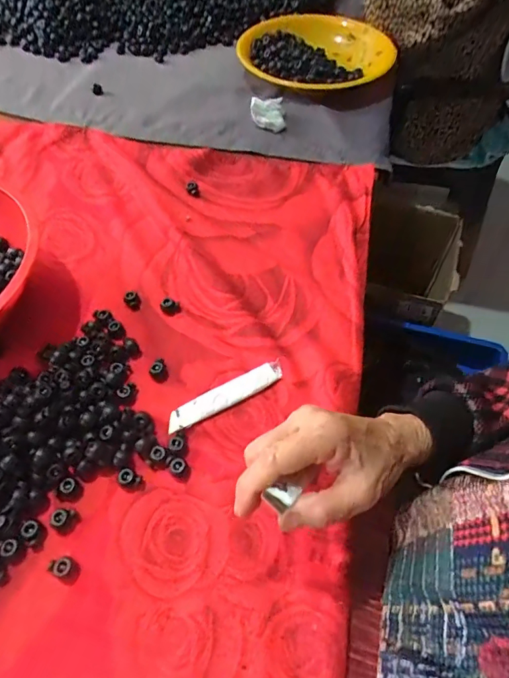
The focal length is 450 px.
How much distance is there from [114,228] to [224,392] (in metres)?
0.250

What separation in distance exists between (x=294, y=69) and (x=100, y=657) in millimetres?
725

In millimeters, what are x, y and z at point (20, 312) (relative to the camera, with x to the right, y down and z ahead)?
(-235, -27, 449)

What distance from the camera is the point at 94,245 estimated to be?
0.505 metres

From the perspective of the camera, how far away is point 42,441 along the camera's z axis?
361 mm

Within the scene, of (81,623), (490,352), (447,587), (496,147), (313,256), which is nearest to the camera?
(447,587)

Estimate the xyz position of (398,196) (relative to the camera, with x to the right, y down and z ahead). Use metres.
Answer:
(0.338, -0.335, 1.053)

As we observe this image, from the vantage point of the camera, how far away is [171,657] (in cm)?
30.2

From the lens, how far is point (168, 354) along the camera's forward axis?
425 millimetres

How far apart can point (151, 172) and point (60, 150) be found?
14.2 centimetres

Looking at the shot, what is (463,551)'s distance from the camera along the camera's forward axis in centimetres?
25.0

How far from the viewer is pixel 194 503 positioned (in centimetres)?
36.0

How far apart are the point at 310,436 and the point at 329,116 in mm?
569

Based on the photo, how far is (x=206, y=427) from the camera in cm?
38.6

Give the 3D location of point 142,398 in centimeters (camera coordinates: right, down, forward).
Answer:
(-10.0, 5.3, 39.8)

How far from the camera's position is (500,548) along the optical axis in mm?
226

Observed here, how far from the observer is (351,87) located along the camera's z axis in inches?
26.21

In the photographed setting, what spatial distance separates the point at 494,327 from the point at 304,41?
2.674ft

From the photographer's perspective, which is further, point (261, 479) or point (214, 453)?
point (214, 453)

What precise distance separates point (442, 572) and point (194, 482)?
0.628 feet

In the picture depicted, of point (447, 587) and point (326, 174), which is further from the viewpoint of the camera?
point (326, 174)

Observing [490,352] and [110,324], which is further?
[490,352]

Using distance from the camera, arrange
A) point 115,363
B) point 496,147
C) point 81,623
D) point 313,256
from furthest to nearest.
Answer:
1. point 496,147
2. point 313,256
3. point 115,363
4. point 81,623
